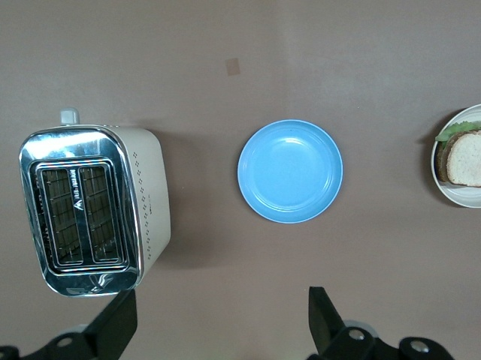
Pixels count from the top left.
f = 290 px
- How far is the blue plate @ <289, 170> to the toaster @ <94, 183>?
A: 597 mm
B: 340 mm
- B
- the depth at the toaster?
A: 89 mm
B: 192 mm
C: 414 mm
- C
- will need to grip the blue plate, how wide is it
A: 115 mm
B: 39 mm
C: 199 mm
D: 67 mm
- C
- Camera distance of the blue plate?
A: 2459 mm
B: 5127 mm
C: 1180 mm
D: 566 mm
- D
